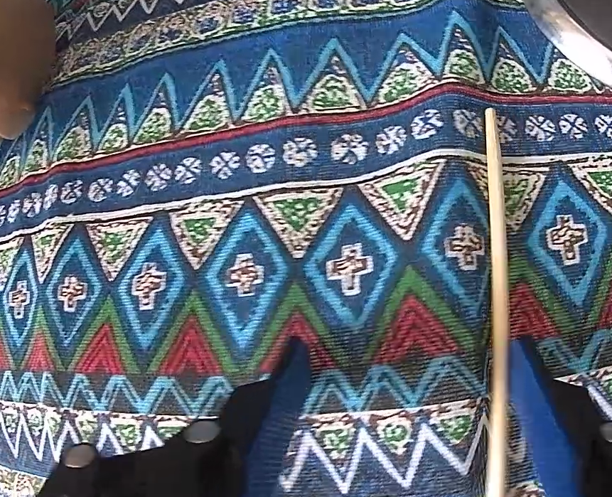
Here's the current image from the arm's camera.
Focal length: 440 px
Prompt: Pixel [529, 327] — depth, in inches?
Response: 4.6

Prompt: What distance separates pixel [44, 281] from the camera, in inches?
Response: 6.2

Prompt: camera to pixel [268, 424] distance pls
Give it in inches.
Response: 3.5

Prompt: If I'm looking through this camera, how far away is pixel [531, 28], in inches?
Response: 5.7

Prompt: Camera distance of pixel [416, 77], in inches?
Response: 5.7

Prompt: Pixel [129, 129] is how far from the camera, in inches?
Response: 6.7

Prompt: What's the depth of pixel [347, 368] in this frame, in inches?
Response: 4.9

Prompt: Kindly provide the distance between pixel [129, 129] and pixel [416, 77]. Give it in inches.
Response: 4.6

